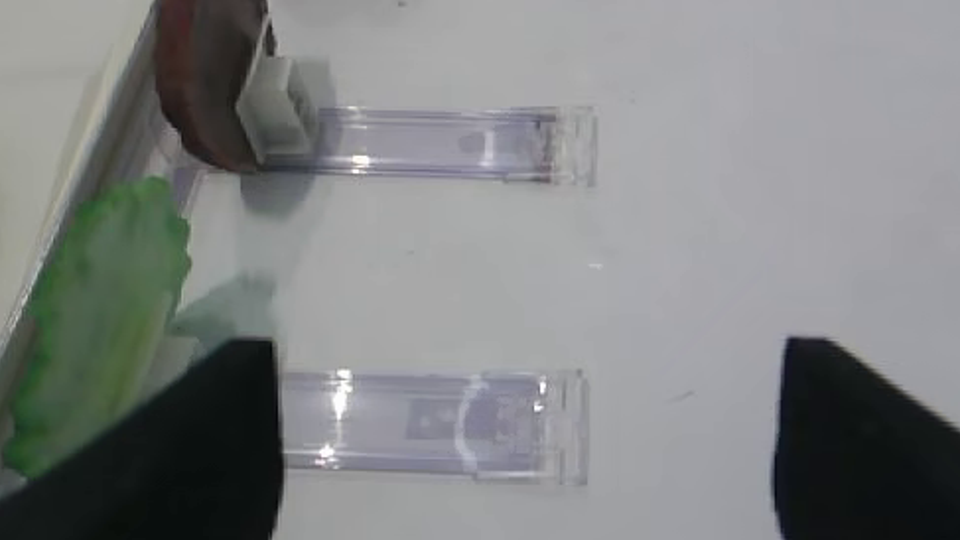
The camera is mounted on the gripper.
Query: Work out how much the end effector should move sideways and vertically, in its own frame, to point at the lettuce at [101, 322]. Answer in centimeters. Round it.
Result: 12 cm left; 6 cm down
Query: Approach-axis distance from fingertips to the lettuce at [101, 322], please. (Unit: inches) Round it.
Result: 5 in
